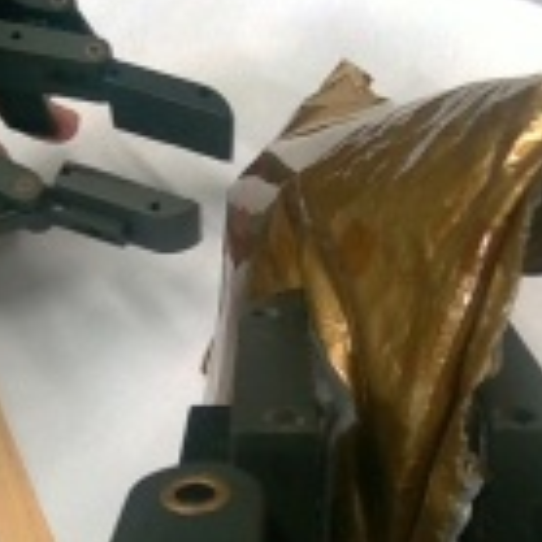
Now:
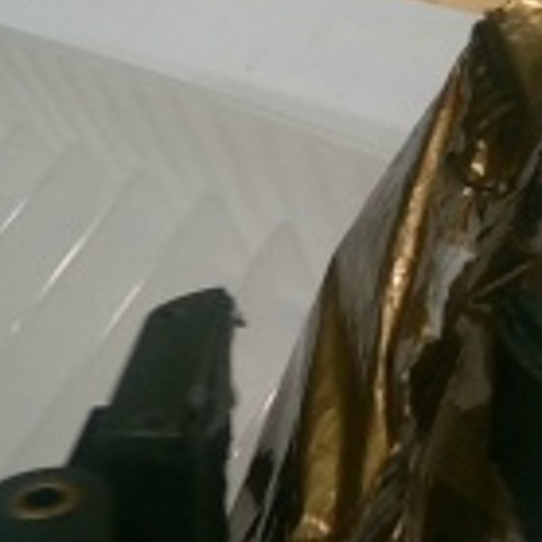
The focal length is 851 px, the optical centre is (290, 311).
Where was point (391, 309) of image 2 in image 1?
moved
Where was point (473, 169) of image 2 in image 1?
moved
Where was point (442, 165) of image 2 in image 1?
moved
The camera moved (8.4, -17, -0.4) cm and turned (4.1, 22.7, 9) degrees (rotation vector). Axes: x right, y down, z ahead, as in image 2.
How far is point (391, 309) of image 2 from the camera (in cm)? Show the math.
In image 1: it moved, so can't triangulate
Depth by eye ≈ 7.9 cm
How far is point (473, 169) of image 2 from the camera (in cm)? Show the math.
In image 1: it moved, so can't triangulate
Depth by eye ≈ 8.2 cm
